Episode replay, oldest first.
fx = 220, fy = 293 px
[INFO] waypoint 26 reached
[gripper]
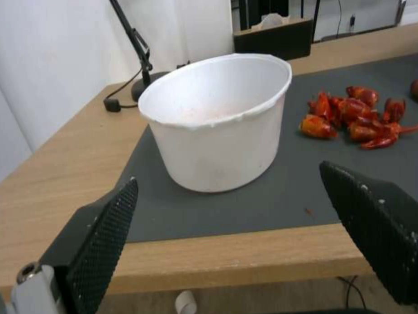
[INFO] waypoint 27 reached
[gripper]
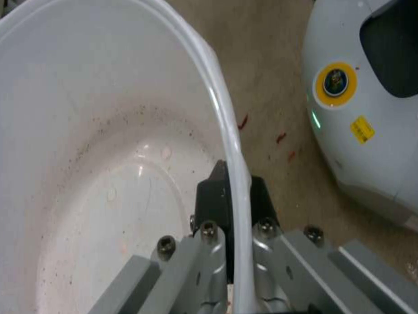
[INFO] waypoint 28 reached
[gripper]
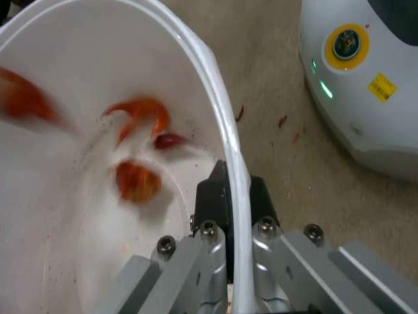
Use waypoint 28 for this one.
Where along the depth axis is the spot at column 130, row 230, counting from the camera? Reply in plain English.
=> The spot at column 130, row 230 sits 19.3 centimeters from the camera.
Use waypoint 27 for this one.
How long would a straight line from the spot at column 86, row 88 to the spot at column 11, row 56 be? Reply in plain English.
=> The distance from the spot at column 86, row 88 to the spot at column 11, row 56 is 4.8 centimeters.
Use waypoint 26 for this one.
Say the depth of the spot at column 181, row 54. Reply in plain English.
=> The range from the camera to the spot at column 181, row 54 is 77.4 centimeters.
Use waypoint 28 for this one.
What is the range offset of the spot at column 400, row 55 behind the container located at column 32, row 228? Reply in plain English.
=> The spot at column 400, row 55 is farther from the camera than the container located at column 32, row 228 by 24.5 centimeters.
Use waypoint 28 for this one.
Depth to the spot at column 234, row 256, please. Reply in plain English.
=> Measured from the camera, the spot at column 234, row 256 is 9.3 centimeters away.
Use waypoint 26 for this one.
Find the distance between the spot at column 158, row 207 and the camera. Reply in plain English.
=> The distance from the camera to the spot at column 158, row 207 is 30.9 centimeters.
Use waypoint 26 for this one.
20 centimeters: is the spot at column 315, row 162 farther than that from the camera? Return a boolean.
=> True
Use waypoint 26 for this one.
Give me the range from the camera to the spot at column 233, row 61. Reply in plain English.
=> The camera is separated from the spot at column 233, row 61 by 41.6 centimeters.
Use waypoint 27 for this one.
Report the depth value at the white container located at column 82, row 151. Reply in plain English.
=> The distance from the camera to the white container located at column 82, row 151 is 20.7 centimeters.
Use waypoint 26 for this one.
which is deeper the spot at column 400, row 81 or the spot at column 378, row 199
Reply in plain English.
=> Given the spot at column 400, row 81 and the spot at column 378, row 199, the farther one from the lens is the spot at column 400, row 81.
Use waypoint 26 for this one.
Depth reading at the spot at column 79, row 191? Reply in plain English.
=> The spot at column 79, row 191 appears at a camera distance of 35.8 centimeters.
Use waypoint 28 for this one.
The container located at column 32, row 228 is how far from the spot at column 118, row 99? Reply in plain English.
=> The actual distance between the spot at column 118, row 99 and the container located at column 32, row 228 is close to 11.4 centimeters.
